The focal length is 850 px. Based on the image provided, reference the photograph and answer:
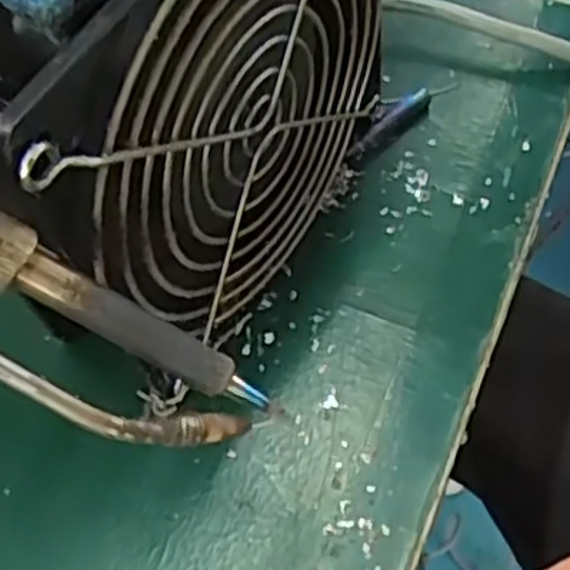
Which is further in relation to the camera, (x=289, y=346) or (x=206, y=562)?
(x=289, y=346)

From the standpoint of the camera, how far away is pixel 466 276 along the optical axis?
0.252m

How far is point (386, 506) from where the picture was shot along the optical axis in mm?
223

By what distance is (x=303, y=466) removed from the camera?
230 millimetres

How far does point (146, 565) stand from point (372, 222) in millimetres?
117

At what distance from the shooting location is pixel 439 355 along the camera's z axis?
9.49 inches

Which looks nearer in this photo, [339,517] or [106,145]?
[106,145]

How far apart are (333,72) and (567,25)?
0.114 m

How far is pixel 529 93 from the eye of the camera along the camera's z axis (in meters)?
0.279

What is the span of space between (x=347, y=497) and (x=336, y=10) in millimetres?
126

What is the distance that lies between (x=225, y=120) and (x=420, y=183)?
91 millimetres

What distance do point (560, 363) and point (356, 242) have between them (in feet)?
0.868

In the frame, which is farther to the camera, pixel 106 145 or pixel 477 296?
pixel 477 296

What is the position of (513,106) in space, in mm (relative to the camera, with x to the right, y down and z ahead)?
(76, -59, 274)

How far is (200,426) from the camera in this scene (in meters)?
0.159

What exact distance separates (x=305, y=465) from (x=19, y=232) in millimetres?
111

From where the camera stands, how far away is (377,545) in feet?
0.718

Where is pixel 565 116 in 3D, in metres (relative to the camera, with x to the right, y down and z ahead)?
(0.093, -0.056, 0.273)

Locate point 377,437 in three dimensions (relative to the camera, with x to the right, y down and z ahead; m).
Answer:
(0.026, 0.042, 0.232)

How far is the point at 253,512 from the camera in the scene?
0.227 meters

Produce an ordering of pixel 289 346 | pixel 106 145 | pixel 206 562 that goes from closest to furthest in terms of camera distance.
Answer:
pixel 106 145
pixel 206 562
pixel 289 346

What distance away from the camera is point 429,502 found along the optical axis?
22.3cm

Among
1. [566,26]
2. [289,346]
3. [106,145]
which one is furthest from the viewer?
[566,26]
